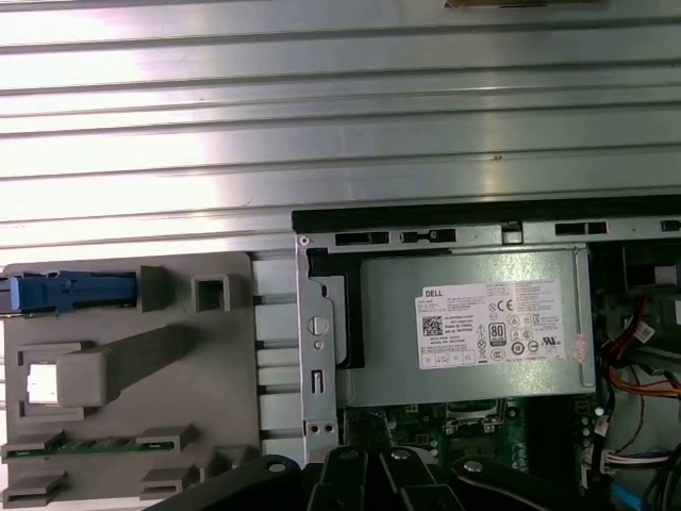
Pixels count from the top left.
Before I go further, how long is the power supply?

~11.9 cm

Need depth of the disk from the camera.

~24.8 cm

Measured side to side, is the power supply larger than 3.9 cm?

yes

